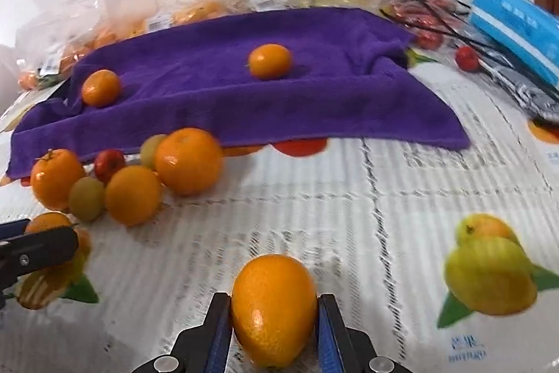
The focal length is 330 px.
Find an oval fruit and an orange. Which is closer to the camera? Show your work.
Oval fruit: pixel (54, 174), depth ≈ 17.9 cm
Orange: pixel (274, 296), depth ≈ 10.5 cm
Comparison: 10.5 < 17.9
Closer to the camera: orange
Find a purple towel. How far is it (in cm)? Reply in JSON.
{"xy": [348, 85], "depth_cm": 18.3}
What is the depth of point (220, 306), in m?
0.108
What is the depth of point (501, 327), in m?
0.111
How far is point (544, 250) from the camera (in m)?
0.131
